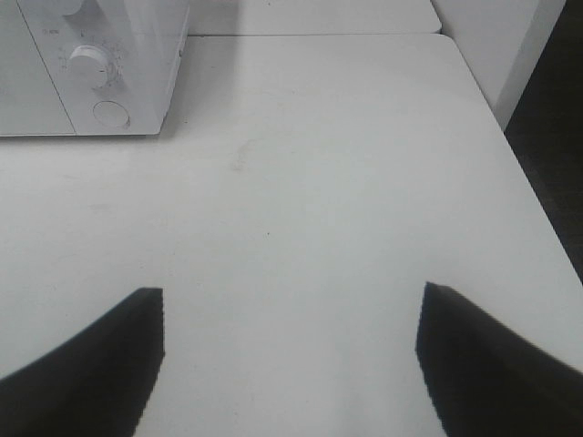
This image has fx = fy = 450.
1. Tell me how far into the scene point (488, 258) sits, measured from the camera.
43.4 centimeters.
2. How far from the camera would you say point (471, 15) is?
65.3 centimeters.
3. Which is the more distant of point (238, 382) and point (452, 157)?
Point (452, 157).
